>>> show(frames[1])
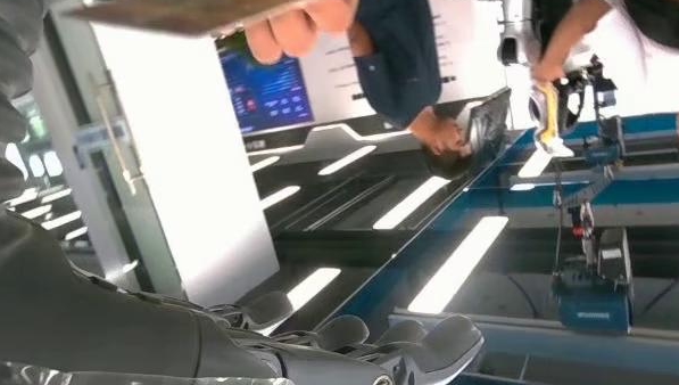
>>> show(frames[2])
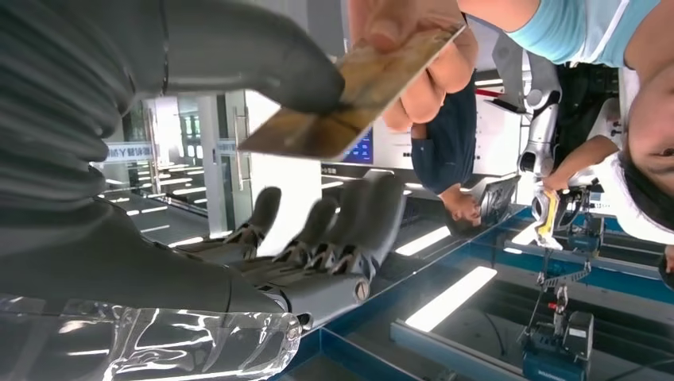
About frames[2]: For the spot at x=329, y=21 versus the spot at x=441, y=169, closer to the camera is the spot at x=329, y=21.
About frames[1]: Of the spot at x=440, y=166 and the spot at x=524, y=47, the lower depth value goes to the spot at x=524, y=47.
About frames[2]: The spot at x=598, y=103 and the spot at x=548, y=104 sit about 0.20 m from each other.
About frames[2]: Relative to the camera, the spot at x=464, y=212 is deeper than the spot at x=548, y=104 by 0.63 m.
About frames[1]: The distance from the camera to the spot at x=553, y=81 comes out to 1.59 m.
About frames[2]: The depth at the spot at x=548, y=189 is 1.46 m.
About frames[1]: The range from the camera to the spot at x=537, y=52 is 1.57 m.
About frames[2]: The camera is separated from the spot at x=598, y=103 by 1.39 m.
